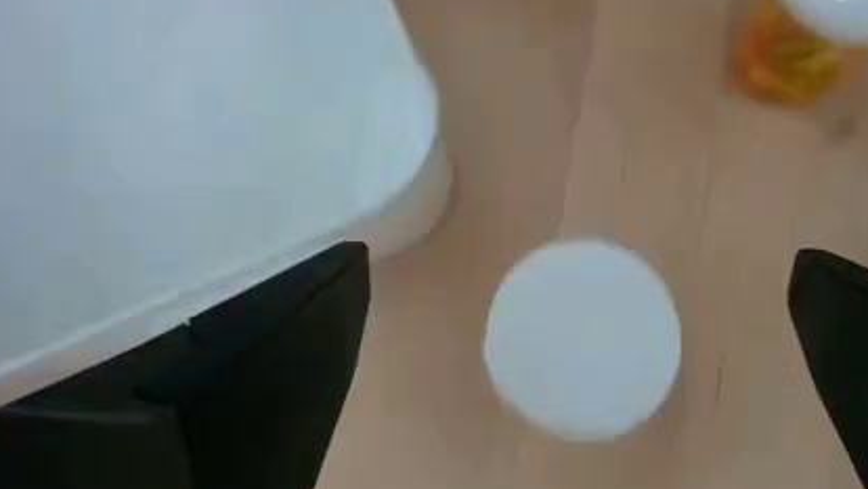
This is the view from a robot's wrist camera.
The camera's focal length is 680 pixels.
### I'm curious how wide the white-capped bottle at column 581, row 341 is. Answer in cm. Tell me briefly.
Something like 4.4 centimeters.

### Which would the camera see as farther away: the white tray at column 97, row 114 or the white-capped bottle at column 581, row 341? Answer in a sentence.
It's the white tray.

